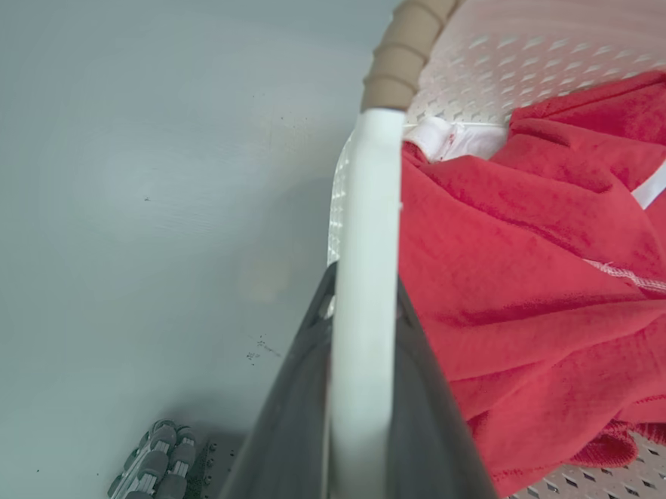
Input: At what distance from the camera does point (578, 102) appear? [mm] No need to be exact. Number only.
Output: 186
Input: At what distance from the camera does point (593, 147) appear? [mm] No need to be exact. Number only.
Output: 170
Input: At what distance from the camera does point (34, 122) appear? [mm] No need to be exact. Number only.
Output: 326
